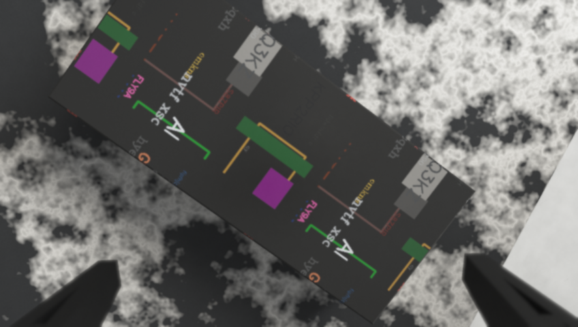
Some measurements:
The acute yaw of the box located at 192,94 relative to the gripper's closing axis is 38°.
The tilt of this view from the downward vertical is 7°.
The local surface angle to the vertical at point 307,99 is 90°.
